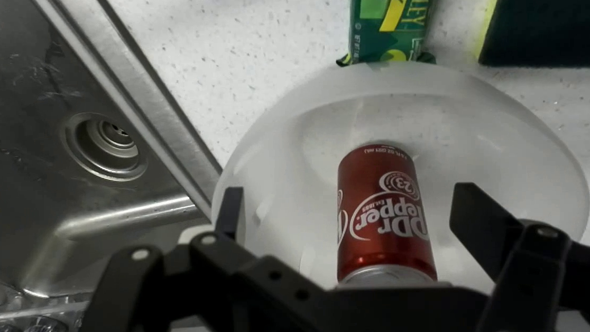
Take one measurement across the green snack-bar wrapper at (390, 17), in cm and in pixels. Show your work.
Actual size ~ 4.0 cm
Endpoints: (351, 11), (426, 24)
Size in pixels = sqrt((426 - 351)**2 + (24 - 11)**2) = 76 px
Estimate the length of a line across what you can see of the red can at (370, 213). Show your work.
Actual size ~ 5.1 cm
Endpoints: (338, 213), (423, 213)
Size in pixels = 423 - 338 = 85 px
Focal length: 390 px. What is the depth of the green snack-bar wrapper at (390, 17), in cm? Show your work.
Distance = focal length * actual size / size in pixels = 390 * 4.0 / 76 = 20.5 cm
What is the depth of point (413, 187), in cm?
24.8
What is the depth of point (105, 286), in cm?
9.4
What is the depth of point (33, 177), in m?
0.56
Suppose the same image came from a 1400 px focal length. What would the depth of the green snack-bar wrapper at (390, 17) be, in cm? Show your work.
Distance = focal length * actual size / size in pixels = 1400 * 4.0 / 76 = 73.7 cm
